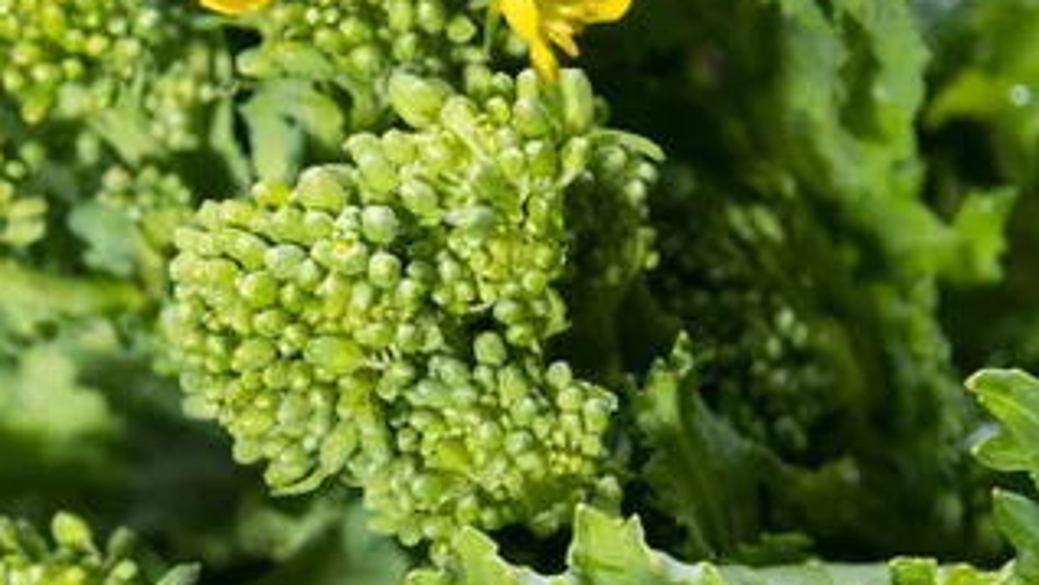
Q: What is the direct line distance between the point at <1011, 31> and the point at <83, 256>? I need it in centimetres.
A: 11.4
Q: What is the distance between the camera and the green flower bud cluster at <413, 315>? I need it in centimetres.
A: 25.6
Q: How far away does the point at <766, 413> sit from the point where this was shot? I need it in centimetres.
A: 29.2
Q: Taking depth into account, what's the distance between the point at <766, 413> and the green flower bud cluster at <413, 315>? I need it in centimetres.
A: 5.2
